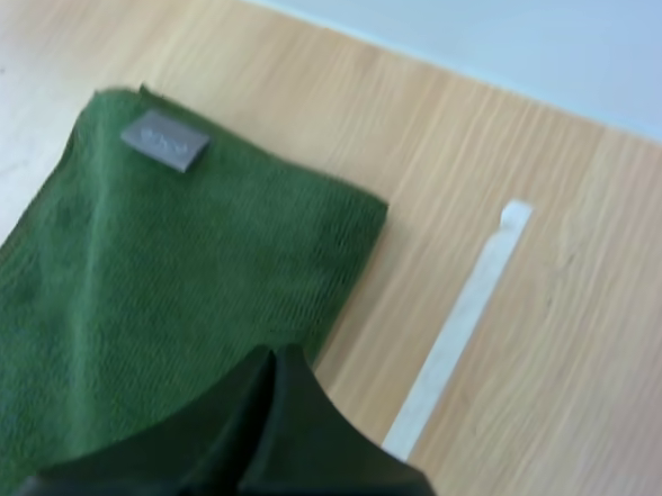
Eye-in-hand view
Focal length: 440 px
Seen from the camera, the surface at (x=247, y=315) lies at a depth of 20 cm.
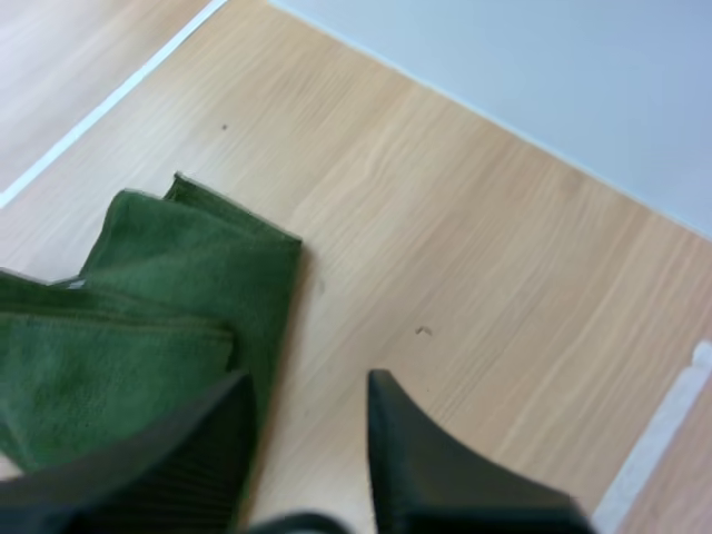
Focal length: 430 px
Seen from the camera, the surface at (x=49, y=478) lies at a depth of 6 cm.
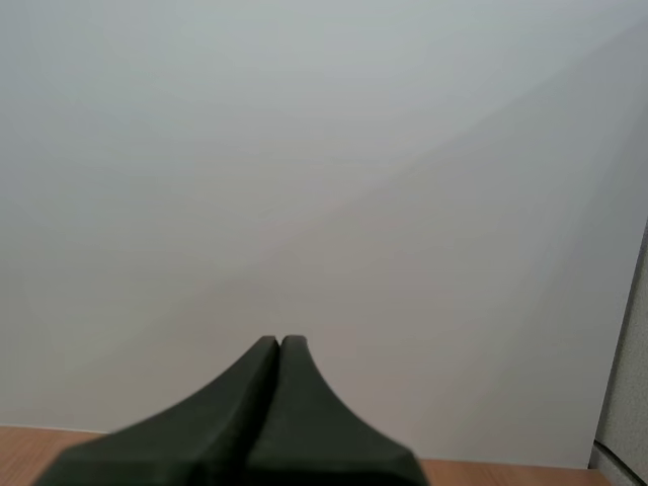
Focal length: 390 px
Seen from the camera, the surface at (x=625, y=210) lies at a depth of 48 cm.
